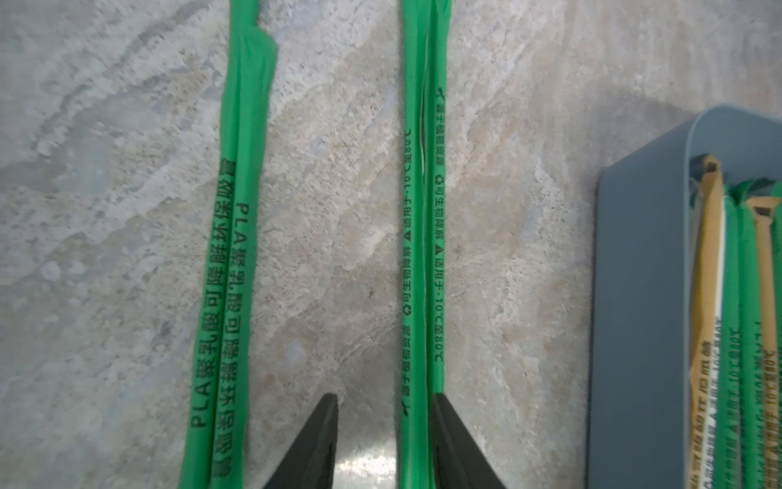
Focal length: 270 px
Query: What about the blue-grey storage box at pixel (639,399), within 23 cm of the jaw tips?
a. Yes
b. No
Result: a
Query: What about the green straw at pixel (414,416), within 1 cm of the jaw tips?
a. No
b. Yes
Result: a
